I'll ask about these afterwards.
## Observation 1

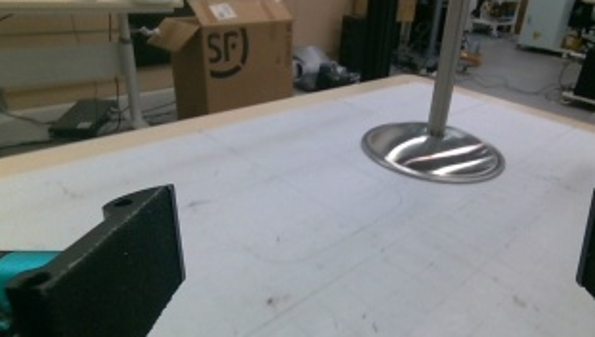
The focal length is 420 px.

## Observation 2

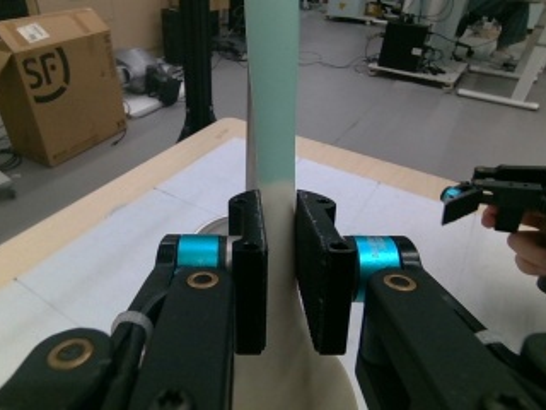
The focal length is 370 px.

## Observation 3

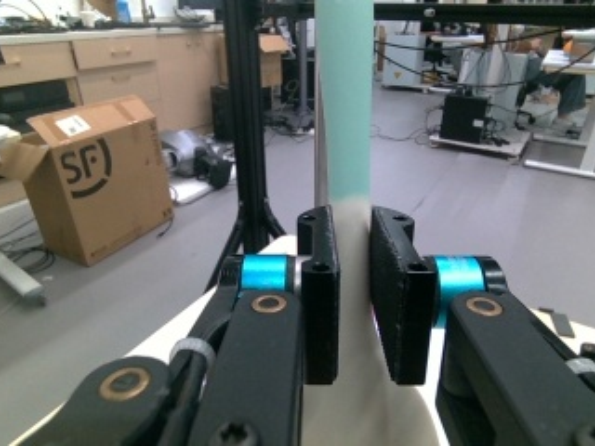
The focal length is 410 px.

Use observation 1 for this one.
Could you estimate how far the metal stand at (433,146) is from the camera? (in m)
Roughly 0.417 metres from the viewpoint.
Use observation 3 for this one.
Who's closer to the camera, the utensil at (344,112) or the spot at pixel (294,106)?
The utensil at (344,112).
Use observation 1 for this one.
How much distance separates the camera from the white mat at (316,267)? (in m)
Estimated at 0.261 metres.
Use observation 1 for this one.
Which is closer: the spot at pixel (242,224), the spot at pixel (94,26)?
Pretty sure it's the spot at pixel (242,224).
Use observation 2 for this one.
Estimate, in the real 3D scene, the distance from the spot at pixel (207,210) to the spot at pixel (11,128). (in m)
Straight line: 1.711 metres.
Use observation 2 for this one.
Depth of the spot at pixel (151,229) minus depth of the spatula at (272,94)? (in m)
The spot at pixel (151,229) sits 0.339 metres further back.
